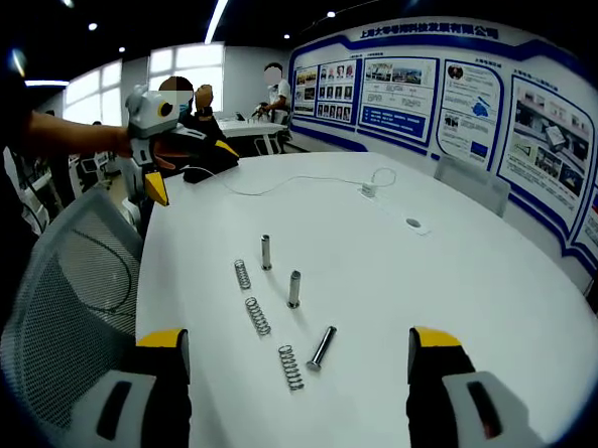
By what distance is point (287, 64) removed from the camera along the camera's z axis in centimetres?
387.4

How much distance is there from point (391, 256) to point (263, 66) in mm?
4953

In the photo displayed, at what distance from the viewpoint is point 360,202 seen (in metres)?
0.559

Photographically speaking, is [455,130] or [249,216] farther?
[455,130]

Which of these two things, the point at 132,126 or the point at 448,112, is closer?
the point at 132,126

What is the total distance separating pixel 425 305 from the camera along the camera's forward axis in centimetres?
26.7

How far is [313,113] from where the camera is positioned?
3657 mm

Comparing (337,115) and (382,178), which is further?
(337,115)

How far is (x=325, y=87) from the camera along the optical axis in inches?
122.70

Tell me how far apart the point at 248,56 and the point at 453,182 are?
468.3cm

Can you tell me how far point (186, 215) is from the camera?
1.476ft

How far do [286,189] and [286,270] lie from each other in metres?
0.323

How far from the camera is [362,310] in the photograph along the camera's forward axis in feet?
0.865

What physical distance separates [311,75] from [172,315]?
4323 mm

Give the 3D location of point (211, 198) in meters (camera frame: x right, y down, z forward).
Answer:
(-0.234, -0.069, 0.532)

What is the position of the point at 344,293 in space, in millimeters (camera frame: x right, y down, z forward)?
(66, 100, 291)

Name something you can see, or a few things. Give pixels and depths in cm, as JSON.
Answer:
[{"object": "pins", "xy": [292, 287], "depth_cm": 24.6}]

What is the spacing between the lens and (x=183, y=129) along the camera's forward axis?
11.22 inches
